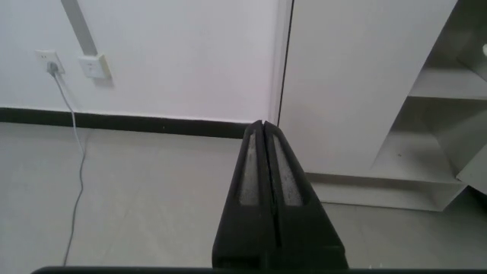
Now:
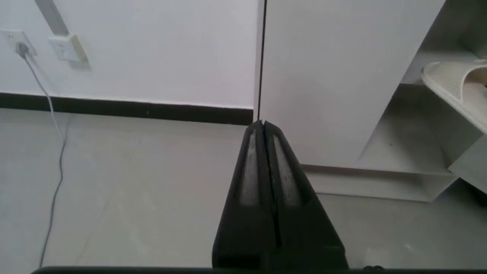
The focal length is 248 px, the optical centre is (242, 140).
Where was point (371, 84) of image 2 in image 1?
[382, 94]
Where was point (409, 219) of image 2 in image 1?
[421, 228]
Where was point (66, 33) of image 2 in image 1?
[95, 54]
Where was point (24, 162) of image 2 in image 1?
[46, 174]
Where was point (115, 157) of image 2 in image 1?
[133, 169]
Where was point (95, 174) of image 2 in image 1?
[114, 185]
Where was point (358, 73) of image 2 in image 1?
[370, 85]
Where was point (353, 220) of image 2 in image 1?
[367, 229]
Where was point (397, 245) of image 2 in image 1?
[412, 253]
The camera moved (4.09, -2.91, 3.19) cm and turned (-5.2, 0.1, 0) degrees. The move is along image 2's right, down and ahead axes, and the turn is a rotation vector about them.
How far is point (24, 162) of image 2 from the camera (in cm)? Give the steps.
Match in image 1: (46, 174)
Lens distortion: small
With the camera's turn undone = (46, 174) rotated by (5.2, -0.1, 0) degrees = (47, 151)
Shift in x = 47 − 24 = 23 px
Pixels from centre = 47 − 242 = -195 px
Depth = (focal length × move right − pixels from centre × move ahead) ÷ shift = (248 × 4.09 − (-195) × 3.19) ÷ 23 = (1014.32 − (-622.05)) ÷ 23 = 1636.37 ÷ 23 = 71.1 cm
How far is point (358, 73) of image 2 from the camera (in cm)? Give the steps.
Match in image 1: (370, 85)
Lens distortion: small
With the camera's turn undone = (370, 85) rotated by (5.2, -0.1, 0) degrees = (373, 61)
Shift in x = 373 − 358 = 15 px
Pixels from centre = 373 − 242 = 131 px
Depth = (focal length × move right − pixels from centre × move ahead) ÷ shift = (248 × 4.09 − 131 × 3.19) ÷ 15 = (1014.32 − 417.89) ÷ 15 = 596.43 ÷ 15 = 39.8 cm
